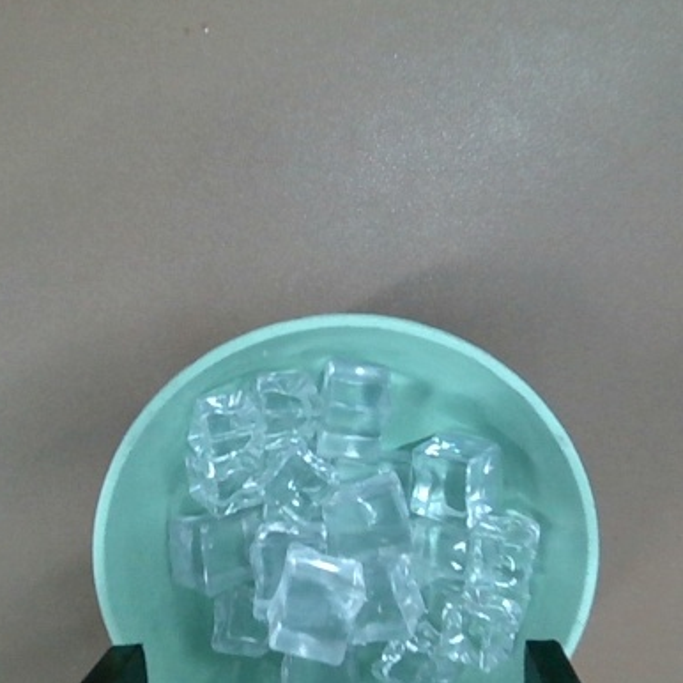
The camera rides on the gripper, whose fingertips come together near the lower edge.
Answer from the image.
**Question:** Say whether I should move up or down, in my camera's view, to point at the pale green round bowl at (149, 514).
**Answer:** Up.

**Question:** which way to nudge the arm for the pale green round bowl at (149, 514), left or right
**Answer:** Left.

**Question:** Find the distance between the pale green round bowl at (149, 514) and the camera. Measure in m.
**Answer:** 0.197 m.

